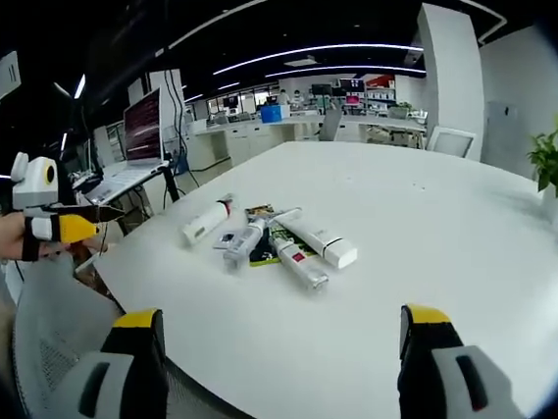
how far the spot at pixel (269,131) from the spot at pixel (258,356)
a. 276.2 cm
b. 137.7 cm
a.
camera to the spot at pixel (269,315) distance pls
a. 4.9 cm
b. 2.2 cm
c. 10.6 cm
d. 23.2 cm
d.
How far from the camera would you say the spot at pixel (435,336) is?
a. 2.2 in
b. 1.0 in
a.
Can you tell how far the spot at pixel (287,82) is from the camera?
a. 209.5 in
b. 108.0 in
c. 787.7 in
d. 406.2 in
a.
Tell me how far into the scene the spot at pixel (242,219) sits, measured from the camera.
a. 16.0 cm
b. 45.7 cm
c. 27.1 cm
b.
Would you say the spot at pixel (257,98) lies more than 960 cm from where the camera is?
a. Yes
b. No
b.
